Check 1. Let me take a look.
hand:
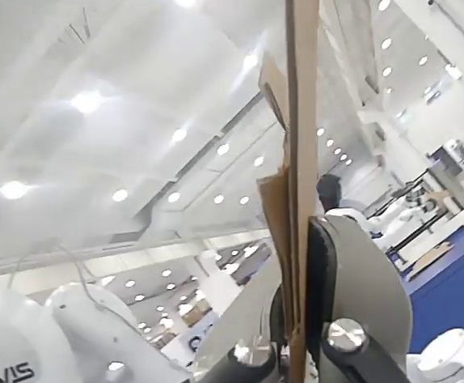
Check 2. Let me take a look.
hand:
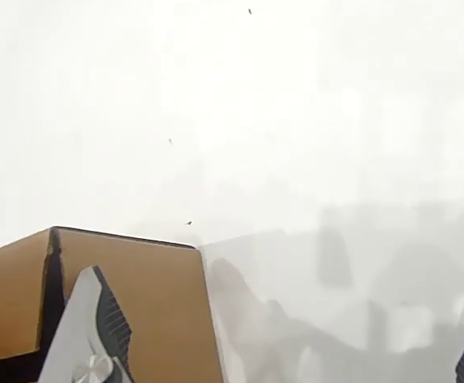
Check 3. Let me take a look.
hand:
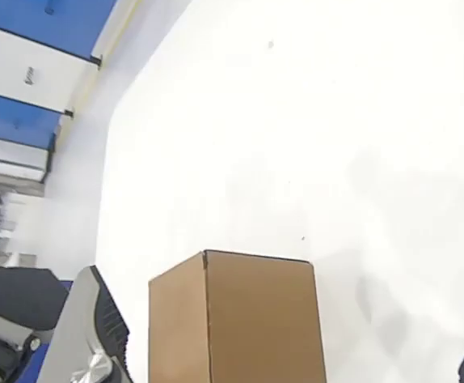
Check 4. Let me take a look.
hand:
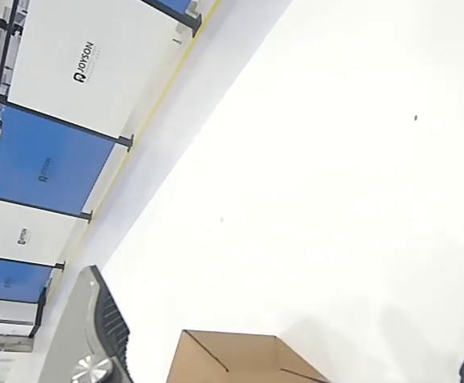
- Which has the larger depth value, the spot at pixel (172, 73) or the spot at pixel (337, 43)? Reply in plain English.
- The spot at pixel (172, 73) sits farther back.
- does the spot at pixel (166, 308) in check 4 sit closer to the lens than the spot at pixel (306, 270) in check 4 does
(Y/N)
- N.
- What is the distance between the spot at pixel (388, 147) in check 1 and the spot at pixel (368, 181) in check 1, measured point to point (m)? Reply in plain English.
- ~0.60 meters
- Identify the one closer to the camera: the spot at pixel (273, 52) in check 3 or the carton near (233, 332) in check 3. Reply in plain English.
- The carton near (233, 332) in check 3 is closer to the camera.
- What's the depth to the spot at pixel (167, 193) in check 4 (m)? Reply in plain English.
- Roughly 0.63 meters from the viewpoint.
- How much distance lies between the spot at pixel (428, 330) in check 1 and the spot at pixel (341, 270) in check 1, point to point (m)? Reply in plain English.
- That's roughly 1.26 meters.
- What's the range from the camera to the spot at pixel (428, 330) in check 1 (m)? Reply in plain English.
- 1.13 meters, roughly.
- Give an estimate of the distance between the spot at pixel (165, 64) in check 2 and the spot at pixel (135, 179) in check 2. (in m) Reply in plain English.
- Straight line: 0.07 meters.
